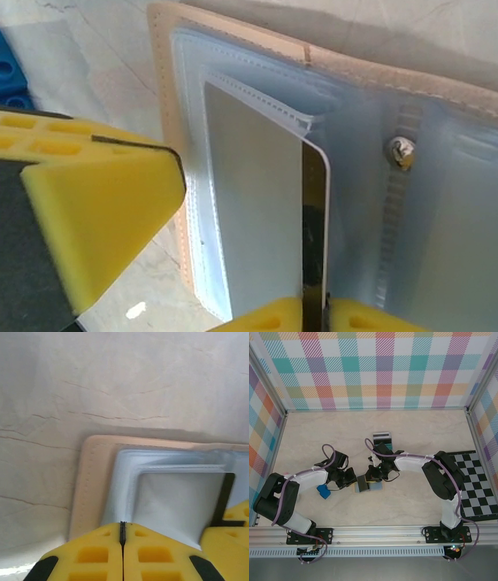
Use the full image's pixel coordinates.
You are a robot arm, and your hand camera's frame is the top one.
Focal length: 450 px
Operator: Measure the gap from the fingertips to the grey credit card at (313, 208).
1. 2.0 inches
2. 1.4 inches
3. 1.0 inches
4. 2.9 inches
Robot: 3
